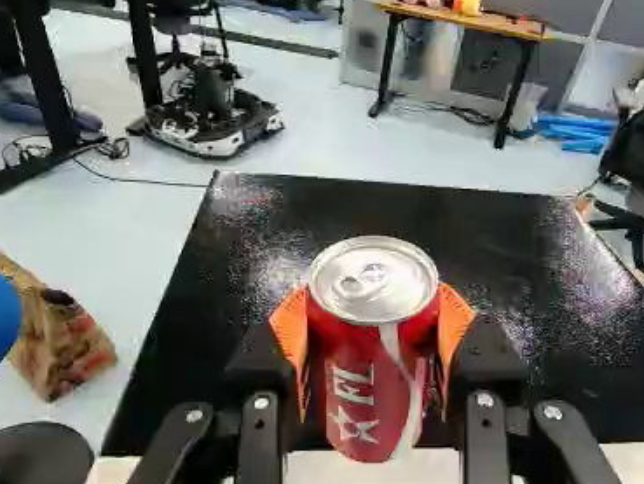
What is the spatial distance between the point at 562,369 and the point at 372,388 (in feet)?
0.724

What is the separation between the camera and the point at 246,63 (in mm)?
3496

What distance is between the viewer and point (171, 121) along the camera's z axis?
7.034 ft

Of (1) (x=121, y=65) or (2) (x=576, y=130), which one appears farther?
(1) (x=121, y=65)

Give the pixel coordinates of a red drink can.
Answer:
(372, 397)

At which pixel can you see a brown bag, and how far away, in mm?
(49, 329), 1001 mm

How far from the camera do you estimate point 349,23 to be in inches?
121.39

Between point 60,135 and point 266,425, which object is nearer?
point 266,425

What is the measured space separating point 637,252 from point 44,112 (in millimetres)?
2612

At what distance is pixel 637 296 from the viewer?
1.271ft

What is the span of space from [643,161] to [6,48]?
11.617ft

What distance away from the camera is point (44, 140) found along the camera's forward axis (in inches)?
83.89

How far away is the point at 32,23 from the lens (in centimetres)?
159.4

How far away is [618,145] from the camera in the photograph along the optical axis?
163.5 cm

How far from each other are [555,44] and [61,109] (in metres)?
2.886

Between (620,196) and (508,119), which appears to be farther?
(508,119)

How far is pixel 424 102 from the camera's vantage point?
317.1 centimetres

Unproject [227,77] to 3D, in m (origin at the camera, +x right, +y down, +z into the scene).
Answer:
(-0.464, -0.826, 2.135)

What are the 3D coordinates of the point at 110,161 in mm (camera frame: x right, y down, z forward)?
(-969, -375, 2040)
